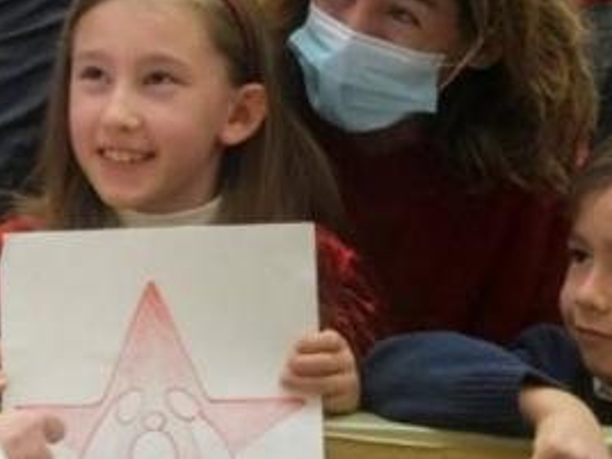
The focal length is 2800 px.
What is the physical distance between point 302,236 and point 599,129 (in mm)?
1206

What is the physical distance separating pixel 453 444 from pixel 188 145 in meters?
0.55

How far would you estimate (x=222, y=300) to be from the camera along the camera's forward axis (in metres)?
3.27

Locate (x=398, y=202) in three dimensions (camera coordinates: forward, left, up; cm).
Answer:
(384, -13, 4)

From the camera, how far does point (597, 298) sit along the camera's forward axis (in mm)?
3389

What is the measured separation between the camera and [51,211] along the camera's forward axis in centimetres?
355

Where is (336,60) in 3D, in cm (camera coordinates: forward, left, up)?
(372, -4, 22)

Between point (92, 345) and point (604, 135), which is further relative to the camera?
point (604, 135)

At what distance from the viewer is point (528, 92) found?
3.80 m

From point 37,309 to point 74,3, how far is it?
57cm

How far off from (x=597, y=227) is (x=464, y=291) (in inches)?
15.9

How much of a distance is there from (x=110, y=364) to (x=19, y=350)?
0.11 meters

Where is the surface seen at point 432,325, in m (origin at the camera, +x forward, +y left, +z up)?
(3.81, -0.17, -0.13)

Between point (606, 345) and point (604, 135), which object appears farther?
point (604, 135)

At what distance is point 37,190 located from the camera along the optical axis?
3.71 m

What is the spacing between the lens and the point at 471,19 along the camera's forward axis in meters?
3.81

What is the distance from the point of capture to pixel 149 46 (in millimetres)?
3542

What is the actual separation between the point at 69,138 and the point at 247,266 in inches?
16.4

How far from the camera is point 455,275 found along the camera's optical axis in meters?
3.80

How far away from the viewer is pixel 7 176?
3.78 meters
